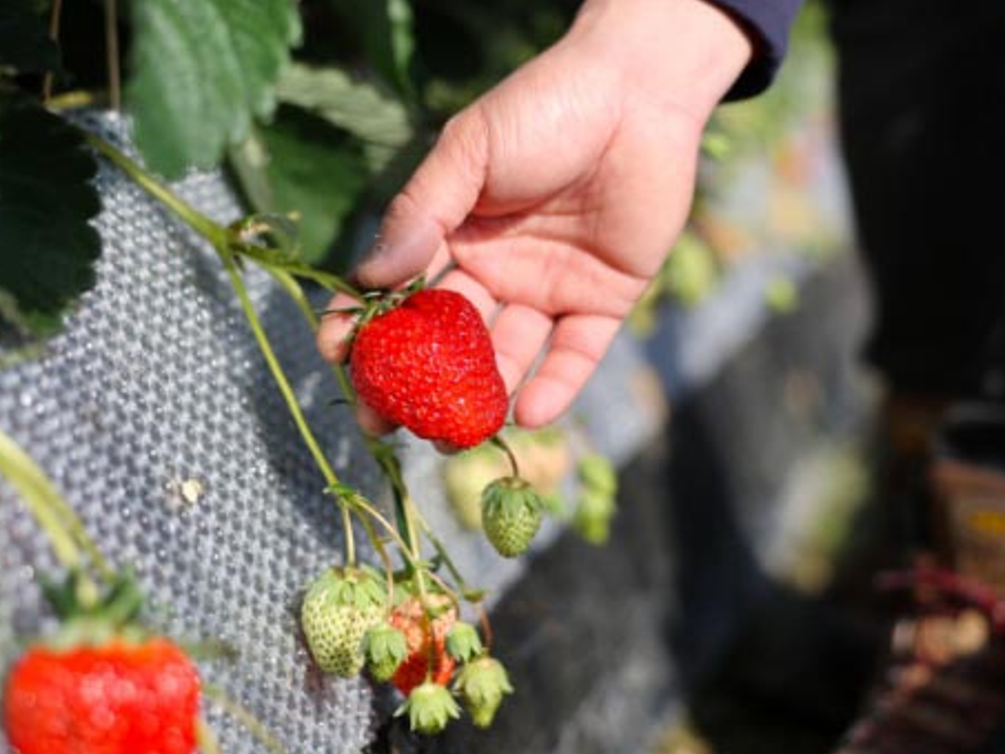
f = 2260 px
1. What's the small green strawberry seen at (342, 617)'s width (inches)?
0.7
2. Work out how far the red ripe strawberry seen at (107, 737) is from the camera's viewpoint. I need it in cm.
44.7
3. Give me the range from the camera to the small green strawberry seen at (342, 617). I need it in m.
0.528
